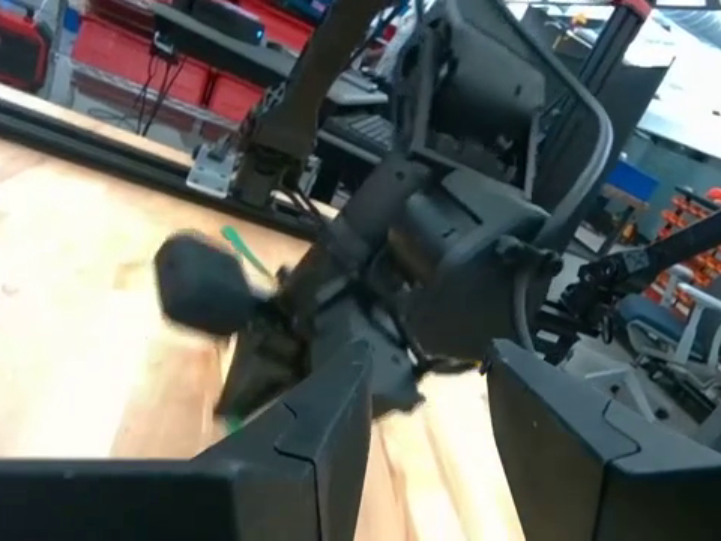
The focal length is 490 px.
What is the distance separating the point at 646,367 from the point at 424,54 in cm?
313.3

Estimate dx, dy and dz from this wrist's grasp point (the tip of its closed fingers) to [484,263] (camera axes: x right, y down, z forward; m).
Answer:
(0.033, -0.023, 0.087)

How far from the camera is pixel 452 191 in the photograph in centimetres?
21.6

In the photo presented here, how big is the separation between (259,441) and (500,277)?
0.519 feet

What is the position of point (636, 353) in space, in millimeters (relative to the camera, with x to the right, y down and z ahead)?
(1667, 503, 2817)

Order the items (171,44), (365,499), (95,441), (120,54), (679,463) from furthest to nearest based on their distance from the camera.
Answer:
(120,54)
(171,44)
(365,499)
(95,441)
(679,463)

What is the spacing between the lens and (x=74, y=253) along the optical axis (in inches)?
17.24

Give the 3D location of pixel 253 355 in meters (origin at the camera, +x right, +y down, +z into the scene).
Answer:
(-0.061, 0.048, 0.282)

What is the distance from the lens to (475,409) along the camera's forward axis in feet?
1.607

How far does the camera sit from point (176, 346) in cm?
39.2

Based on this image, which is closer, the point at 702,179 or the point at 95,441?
the point at 95,441

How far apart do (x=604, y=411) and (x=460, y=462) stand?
37.3 cm

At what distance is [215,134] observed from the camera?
2.412 metres

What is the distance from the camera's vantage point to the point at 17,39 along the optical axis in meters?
2.616

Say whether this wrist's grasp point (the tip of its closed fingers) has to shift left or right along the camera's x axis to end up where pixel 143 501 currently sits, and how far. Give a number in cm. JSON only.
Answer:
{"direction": "left", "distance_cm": 3.3}

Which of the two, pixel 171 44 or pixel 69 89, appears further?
pixel 69 89

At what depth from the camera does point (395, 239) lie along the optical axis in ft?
0.756

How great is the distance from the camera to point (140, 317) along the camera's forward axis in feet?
1.320

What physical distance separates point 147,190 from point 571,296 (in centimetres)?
69.7

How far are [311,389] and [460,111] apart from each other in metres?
0.199

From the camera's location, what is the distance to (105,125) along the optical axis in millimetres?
707

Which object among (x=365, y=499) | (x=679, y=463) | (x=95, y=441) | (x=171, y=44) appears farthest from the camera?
(x=171, y=44)

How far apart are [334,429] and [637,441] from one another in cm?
3.9

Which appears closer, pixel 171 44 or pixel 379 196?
pixel 379 196

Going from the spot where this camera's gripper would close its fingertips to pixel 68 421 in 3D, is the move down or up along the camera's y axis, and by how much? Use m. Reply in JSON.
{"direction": "down", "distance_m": 0.070}

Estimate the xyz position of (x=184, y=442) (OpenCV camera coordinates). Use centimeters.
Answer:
(-11.3, 11.1, 31.8)

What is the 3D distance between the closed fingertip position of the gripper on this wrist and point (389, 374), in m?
0.141
